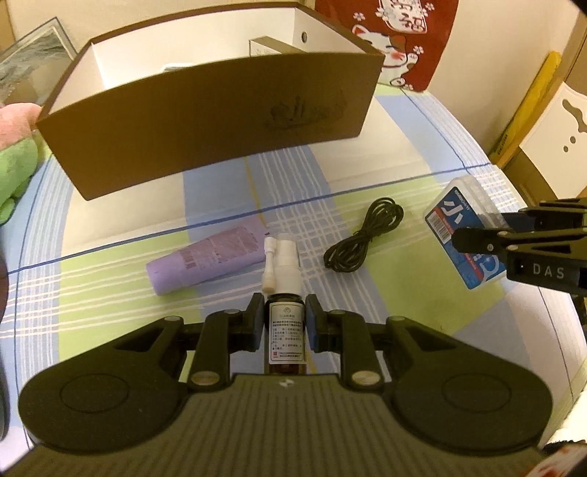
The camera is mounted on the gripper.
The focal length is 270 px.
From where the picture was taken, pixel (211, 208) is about 0.254 metres away.
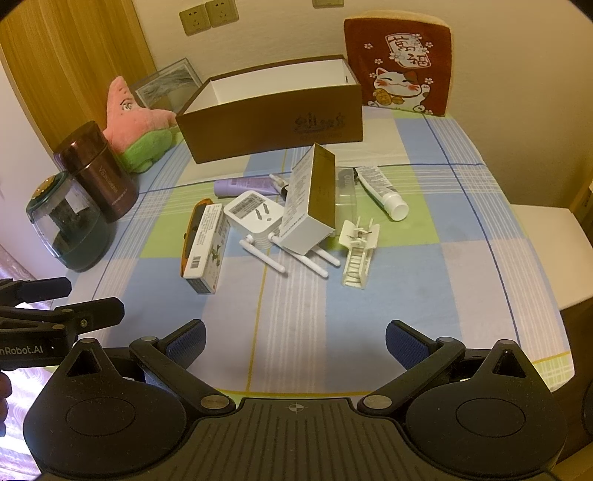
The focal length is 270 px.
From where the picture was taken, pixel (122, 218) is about 0.475 metres away.
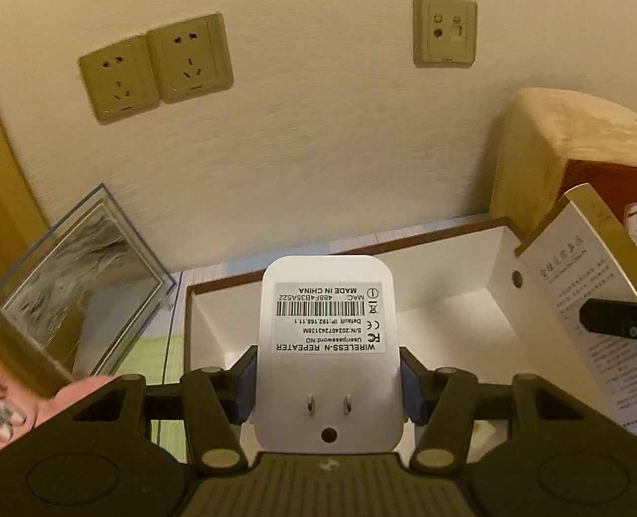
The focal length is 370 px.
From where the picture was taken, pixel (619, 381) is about 0.151 metres away.
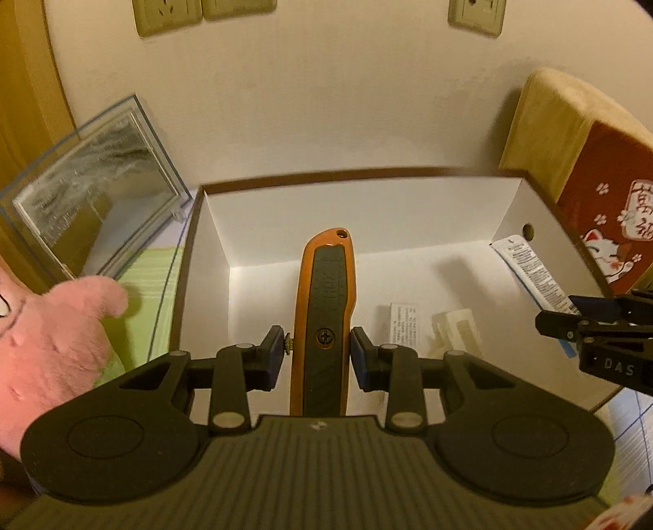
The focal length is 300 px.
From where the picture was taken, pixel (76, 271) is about 0.266 metres away.
